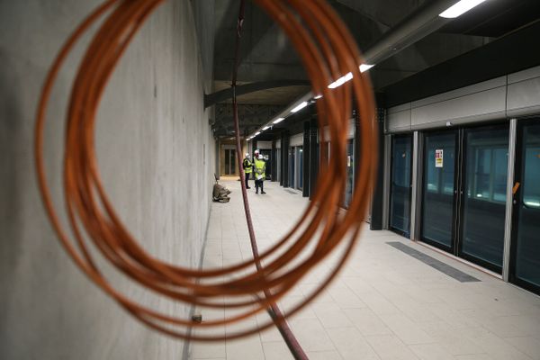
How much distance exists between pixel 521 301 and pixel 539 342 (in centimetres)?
91

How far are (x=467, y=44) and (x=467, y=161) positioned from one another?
264cm

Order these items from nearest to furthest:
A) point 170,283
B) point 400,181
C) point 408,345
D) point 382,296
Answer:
point 170,283
point 408,345
point 382,296
point 400,181

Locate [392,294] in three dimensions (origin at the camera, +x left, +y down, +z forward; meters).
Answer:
(-1.40, 1.31, 3.89)

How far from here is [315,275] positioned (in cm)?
453

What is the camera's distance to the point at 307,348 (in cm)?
279

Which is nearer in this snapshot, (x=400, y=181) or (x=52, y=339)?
(x=52, y=339)

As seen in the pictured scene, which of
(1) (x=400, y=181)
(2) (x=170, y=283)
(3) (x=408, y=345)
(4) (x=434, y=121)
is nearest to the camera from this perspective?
(2) (x=170, y=283)

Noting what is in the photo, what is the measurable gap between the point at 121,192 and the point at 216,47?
5955 mm

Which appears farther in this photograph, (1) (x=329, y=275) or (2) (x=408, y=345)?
(2) (x=408, y=345)

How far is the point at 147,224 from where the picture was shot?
1.22 meters

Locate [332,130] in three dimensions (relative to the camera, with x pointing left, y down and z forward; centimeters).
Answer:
(-10, -8, 54)

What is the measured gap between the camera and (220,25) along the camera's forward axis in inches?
239

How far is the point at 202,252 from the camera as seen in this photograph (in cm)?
480

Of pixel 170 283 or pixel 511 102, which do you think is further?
pixel 511 102

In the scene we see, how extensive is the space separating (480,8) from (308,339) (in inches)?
164

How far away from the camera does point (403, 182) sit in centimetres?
1095

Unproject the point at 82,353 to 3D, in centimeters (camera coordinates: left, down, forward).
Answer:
(36, 34, 66)

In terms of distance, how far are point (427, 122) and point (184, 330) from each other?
16.3 ft

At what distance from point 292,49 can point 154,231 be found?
18.7 ft

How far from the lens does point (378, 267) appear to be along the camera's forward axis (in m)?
4.81

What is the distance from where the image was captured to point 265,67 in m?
6.18

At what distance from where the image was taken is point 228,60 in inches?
245
